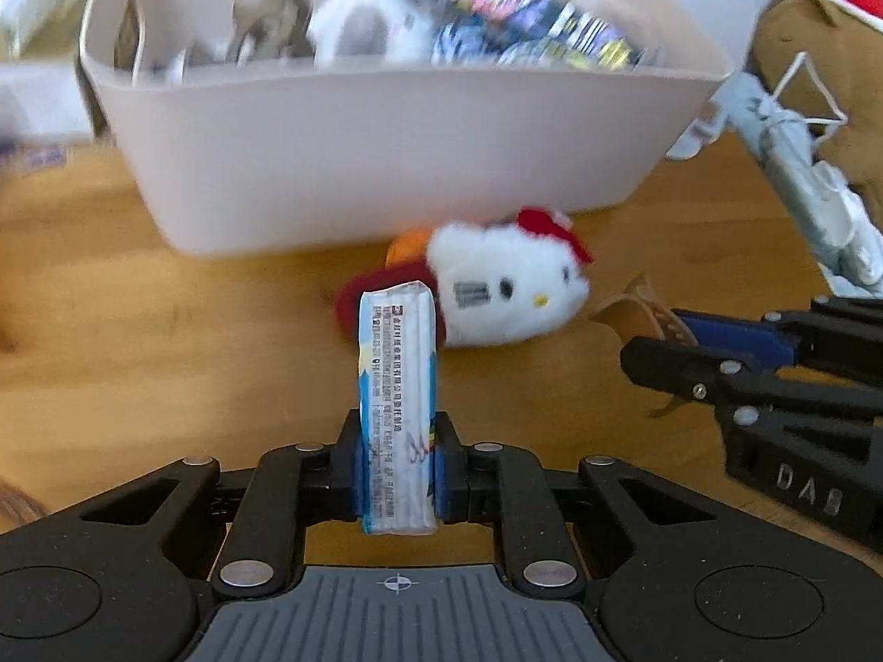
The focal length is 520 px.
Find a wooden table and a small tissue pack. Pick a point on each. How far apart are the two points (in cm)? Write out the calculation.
Wooden table: at (90, 367), depth ≈ 18.4 cm
Small tissue pack: at (399, 395), depth ≈ 12.2 cm
Difference in the image plane ≈ 12.7 cm
Depth difference = 18.4 − 12.2 = 6.2 cm
Total distance = √(difference in the image plane² + depth difference²) = √(12.7² + 6.2²) = 14.1 cm
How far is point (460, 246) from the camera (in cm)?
19.1
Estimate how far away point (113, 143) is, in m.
0.24
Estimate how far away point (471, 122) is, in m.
0.17
